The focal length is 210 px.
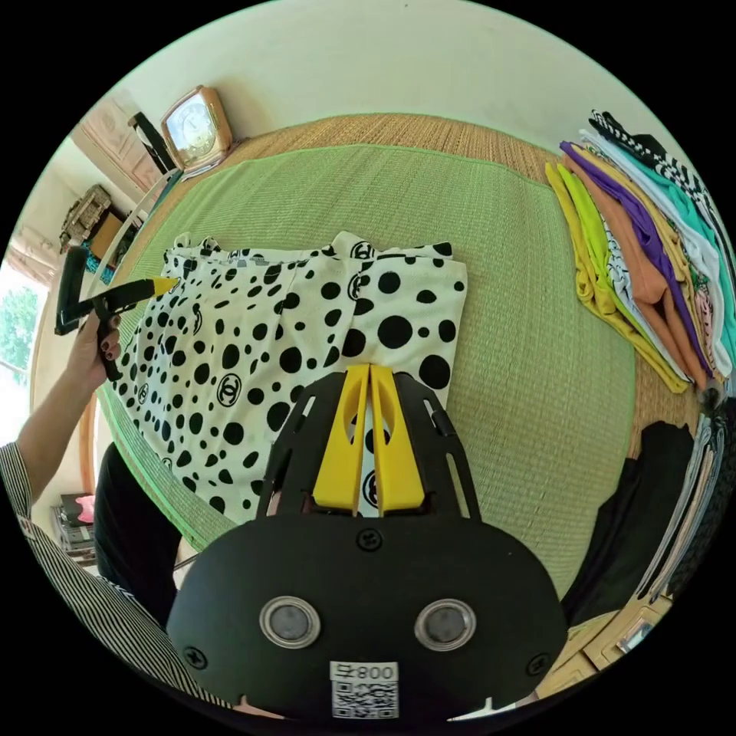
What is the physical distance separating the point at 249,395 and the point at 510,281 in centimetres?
28.8

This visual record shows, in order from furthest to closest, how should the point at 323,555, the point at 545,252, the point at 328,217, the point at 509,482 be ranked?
the point at 328,217, the point at 545,252, the point at 509,482, the point at 323,555

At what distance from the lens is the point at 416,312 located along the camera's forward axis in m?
0.181

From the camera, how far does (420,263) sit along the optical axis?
0.607 feet

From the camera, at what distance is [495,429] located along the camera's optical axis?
0.164 meters

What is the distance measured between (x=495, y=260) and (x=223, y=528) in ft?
1.336

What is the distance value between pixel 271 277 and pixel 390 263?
0.134 meters

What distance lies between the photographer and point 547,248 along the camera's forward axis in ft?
0.621

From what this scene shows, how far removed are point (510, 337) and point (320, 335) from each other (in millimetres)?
178

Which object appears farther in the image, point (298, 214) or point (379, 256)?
point (298, 214)

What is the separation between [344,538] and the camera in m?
0.044

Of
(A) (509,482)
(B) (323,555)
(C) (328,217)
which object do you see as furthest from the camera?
(C) (328,217)

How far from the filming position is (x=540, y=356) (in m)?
0.170

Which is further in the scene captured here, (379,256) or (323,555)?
(379,256)

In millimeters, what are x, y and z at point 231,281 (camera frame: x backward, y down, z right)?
(-230, -119, -182)

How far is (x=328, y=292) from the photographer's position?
0.198 m

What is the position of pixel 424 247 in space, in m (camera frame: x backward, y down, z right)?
(-0.188, -0.125, 0.052)

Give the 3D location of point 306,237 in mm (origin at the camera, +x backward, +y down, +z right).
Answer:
(-241, -177, -85)

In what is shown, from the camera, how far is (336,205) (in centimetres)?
24.8

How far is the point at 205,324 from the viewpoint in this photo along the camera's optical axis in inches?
8.66

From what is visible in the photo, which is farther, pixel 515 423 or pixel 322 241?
pixel 322 241

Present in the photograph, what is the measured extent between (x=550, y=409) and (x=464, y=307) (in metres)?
0.129

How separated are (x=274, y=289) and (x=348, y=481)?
215mm
